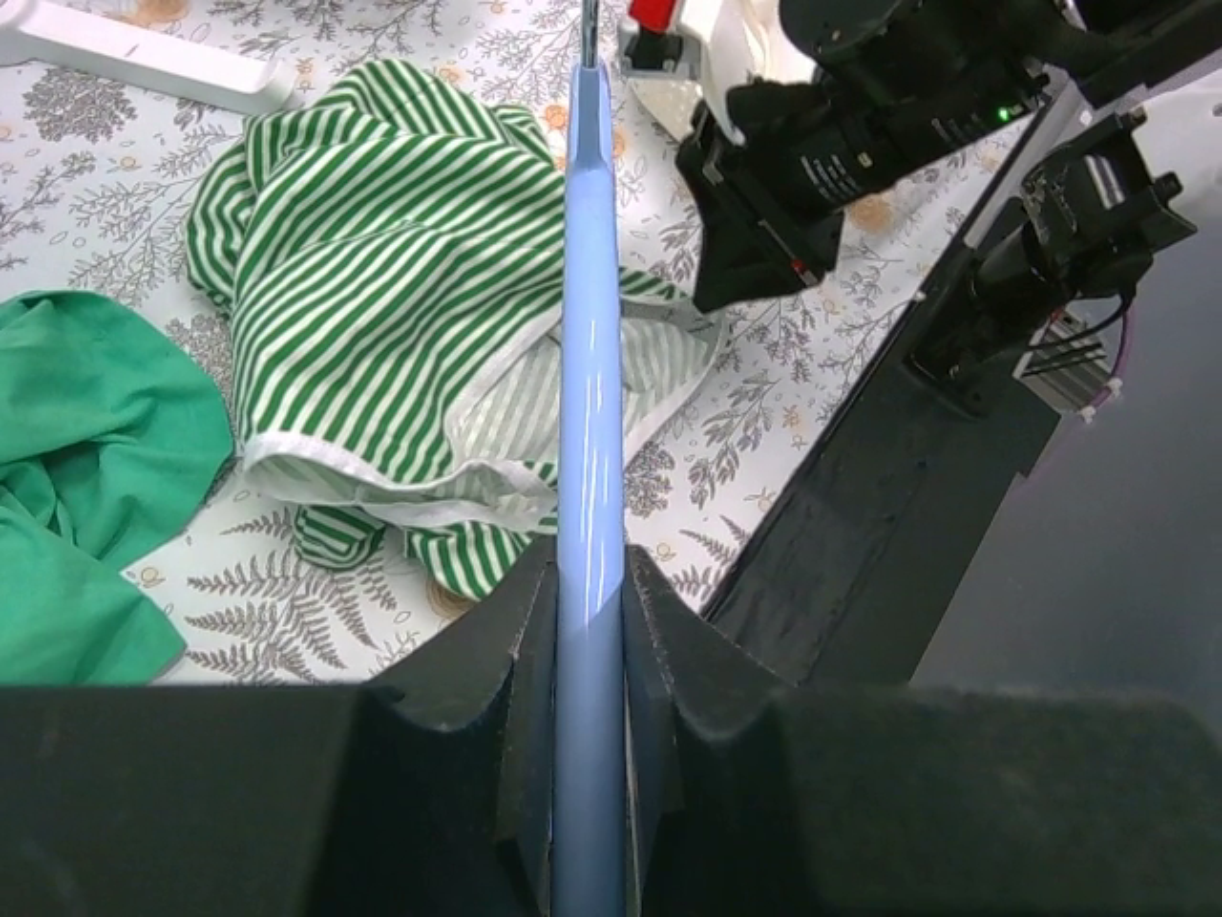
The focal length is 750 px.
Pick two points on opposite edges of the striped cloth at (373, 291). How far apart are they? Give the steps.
Actual span ~ 29.6 cm
Edges: (366, 559), (380, 61)
Span in the image = sqrt((380 - 366)**2 + (559 - 61)**2) = 498 px
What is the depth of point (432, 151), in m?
0.433
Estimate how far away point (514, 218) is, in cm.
46.6
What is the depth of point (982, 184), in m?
0.597
